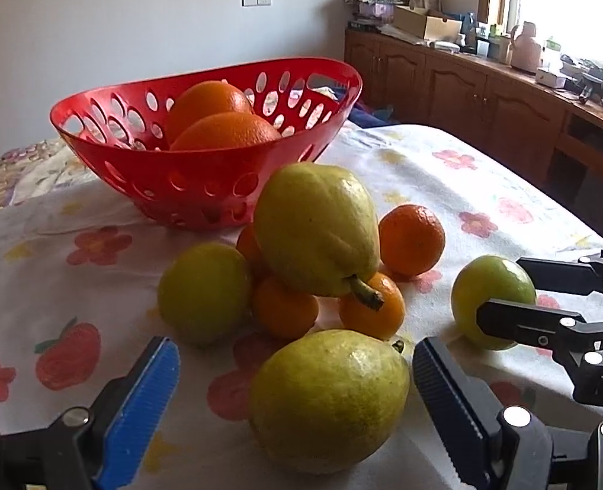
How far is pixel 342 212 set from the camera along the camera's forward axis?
0.154 metres

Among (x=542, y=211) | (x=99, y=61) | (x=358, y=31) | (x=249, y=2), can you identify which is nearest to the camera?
(x=542, y=211)

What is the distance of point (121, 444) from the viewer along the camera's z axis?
6.9 cm

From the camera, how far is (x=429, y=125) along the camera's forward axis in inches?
64.53

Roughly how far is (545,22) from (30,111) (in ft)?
9.088

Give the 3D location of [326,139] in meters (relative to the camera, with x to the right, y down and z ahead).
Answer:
(0.016, -0.068, 0.229)

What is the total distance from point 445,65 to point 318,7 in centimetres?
94.1

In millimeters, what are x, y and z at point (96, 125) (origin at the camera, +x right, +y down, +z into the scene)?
(-180, -106, 272)

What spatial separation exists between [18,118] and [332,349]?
2.242 meters

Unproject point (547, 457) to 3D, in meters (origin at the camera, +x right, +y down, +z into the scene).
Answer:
(0.051, 0.044, 0.053)

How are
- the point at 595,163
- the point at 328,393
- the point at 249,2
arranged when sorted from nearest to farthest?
the point at 328,393
the point at 595,163
the point at 249,2

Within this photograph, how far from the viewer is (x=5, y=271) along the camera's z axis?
22.1 centimetres

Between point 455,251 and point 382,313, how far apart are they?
4.49 inches

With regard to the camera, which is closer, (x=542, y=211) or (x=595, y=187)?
(x=542, y=211)

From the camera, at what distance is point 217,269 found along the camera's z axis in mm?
175

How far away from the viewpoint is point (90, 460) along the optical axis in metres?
0.060

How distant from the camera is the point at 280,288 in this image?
0.181 m

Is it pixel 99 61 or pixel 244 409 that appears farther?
pixel 99 61

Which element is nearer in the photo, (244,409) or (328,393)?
(328,393)

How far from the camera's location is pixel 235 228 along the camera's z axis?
269 millimetres

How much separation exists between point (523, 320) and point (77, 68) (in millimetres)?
2141

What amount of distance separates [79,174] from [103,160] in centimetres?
91.5

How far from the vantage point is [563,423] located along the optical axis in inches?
5.42
